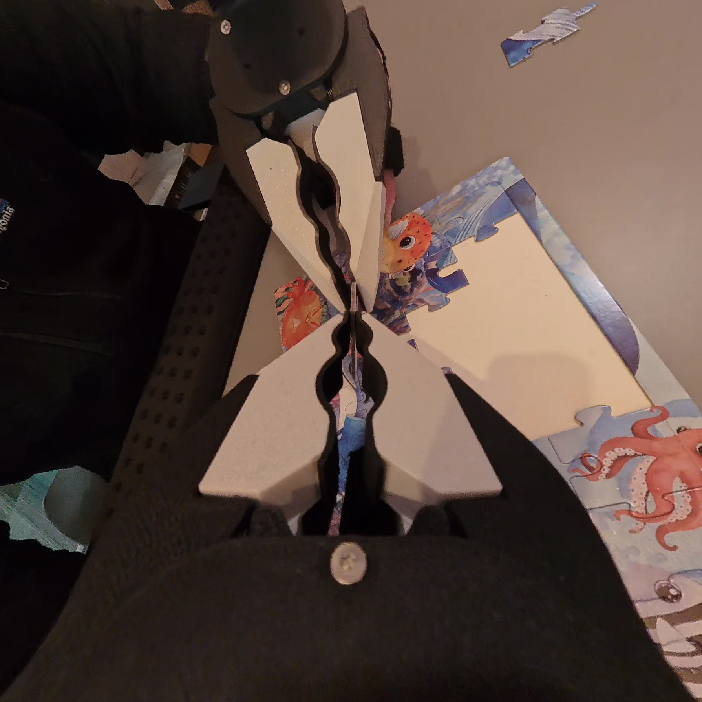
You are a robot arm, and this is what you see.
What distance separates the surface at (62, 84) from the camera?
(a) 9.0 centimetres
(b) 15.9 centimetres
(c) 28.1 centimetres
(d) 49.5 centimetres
(c)
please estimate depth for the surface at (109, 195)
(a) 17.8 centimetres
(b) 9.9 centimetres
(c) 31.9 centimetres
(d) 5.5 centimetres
(c)
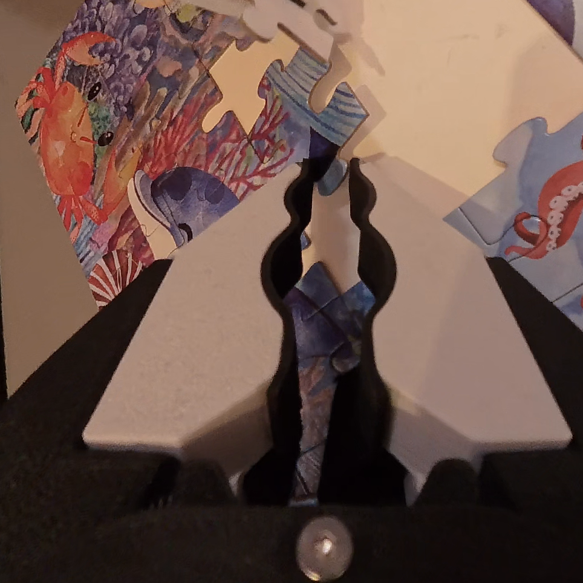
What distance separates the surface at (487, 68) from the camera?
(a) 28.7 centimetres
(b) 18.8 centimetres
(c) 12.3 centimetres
(c)
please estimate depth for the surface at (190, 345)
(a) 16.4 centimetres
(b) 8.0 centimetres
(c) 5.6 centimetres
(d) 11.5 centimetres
(b)
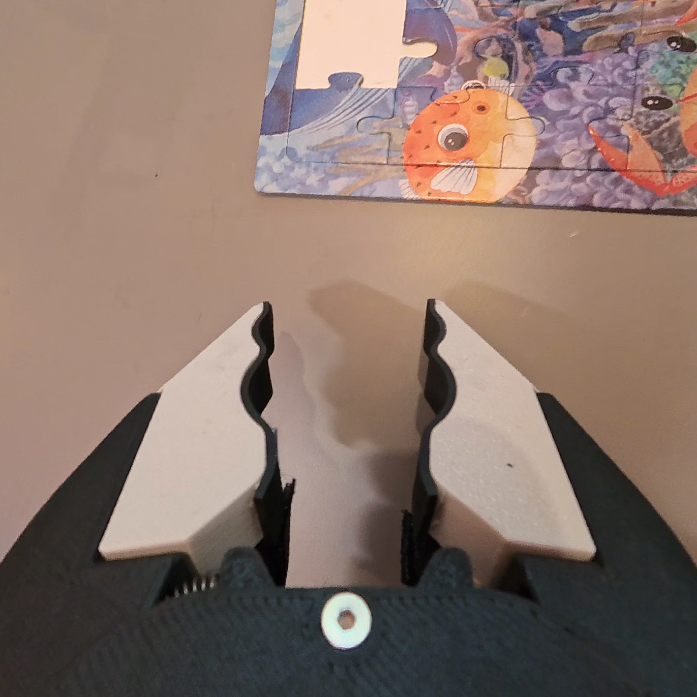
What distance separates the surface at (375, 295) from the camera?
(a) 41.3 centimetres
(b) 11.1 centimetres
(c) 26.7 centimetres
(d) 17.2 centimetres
(d)
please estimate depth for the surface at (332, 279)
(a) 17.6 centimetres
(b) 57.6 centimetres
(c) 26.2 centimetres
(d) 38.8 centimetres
(a)
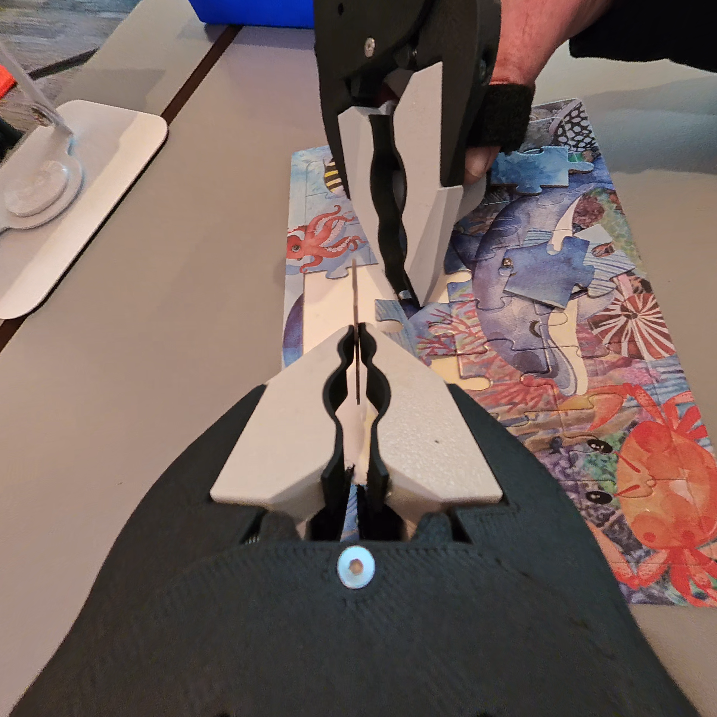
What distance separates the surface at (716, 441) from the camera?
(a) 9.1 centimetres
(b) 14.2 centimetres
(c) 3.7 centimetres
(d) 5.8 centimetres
(b)
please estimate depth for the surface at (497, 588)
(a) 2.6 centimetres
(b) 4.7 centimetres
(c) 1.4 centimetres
(b)
